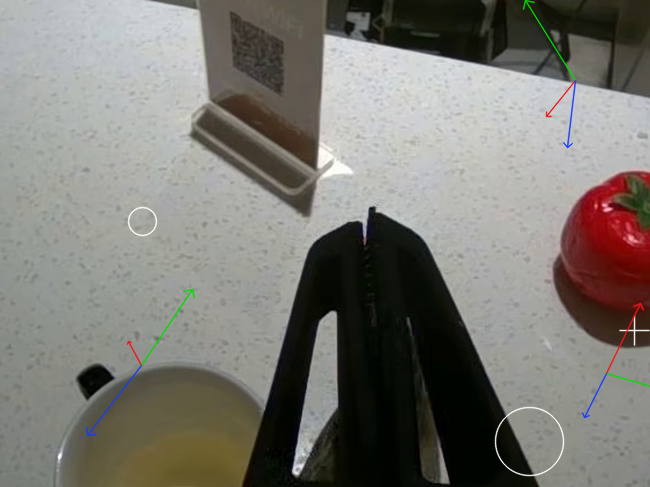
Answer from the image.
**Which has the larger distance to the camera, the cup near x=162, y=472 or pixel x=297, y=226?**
pixel x=297, y=226

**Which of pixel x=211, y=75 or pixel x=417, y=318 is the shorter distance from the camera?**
pixel x=417, y=318

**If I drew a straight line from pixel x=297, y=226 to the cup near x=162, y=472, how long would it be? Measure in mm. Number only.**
188

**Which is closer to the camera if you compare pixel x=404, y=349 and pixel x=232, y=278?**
pixel x=404, y=349

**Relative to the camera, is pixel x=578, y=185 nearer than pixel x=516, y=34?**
Yes

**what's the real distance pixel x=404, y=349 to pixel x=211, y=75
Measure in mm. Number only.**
443

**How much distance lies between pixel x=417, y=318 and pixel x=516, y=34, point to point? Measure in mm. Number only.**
1541

